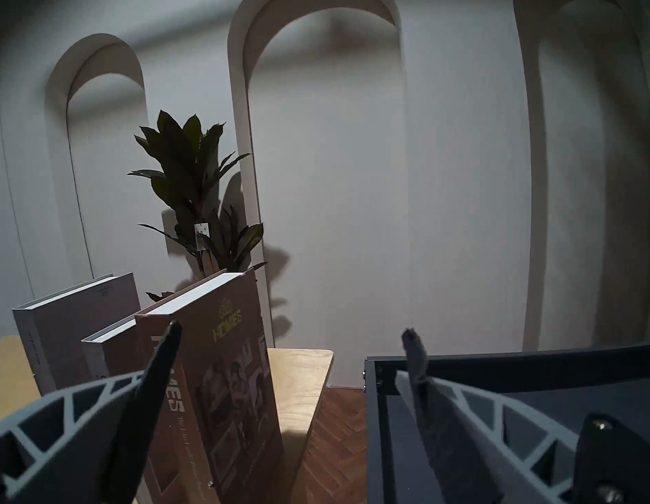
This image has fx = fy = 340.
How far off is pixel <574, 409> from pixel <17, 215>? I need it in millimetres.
2828mm.

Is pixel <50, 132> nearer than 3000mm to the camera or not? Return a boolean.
True

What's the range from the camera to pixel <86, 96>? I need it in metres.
1.877m.

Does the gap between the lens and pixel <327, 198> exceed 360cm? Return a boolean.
False

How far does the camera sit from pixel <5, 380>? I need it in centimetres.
64.7cm.

